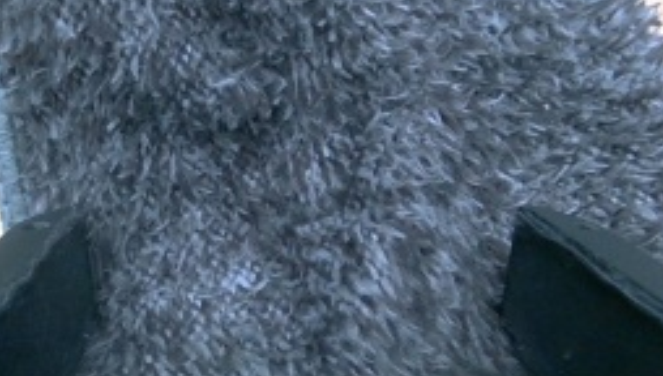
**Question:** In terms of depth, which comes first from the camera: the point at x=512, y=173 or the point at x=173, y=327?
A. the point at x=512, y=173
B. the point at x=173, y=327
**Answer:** B

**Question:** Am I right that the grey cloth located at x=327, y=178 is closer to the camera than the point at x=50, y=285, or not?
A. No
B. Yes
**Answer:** A

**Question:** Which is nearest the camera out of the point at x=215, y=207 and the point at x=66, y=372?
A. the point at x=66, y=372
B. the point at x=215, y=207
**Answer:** A

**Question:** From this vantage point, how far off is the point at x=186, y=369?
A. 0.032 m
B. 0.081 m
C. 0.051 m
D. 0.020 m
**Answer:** B

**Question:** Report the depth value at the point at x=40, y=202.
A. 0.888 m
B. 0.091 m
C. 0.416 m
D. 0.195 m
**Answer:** B

